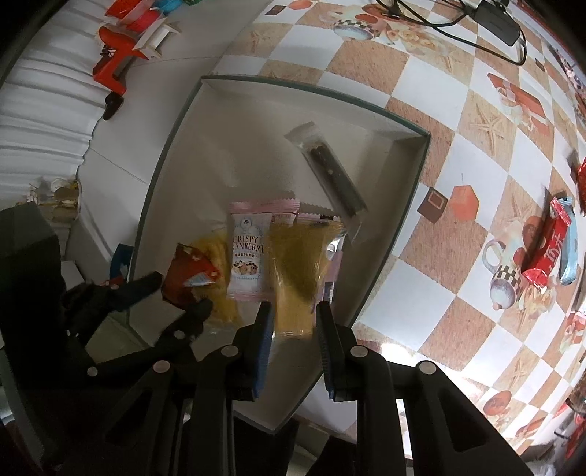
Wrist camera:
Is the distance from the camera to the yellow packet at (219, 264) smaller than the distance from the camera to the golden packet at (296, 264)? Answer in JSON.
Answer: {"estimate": false}
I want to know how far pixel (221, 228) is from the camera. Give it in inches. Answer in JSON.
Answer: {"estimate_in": 8}
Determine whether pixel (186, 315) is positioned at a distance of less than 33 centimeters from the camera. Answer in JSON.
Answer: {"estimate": true}
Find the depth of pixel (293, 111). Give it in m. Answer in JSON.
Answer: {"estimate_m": 0.18}
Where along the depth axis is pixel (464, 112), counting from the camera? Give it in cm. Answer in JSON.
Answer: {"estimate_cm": 14}
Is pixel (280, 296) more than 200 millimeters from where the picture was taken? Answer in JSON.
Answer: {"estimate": false}
